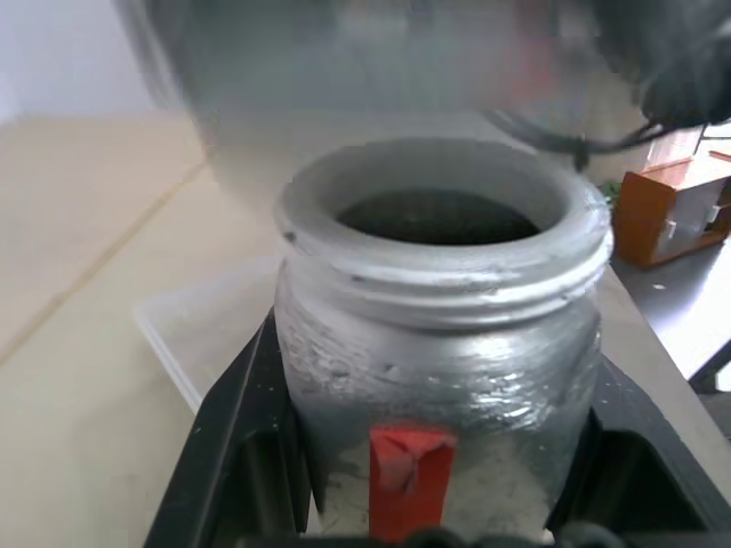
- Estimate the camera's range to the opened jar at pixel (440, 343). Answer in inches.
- around 2.0in
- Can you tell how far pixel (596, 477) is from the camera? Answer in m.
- around 0.063m
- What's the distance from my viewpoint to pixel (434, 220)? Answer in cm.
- around 7.1cm
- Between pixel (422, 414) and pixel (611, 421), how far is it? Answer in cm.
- around 2.8cm
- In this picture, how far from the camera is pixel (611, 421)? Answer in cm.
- around 6.1cm
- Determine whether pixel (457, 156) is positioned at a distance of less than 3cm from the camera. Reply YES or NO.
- NO
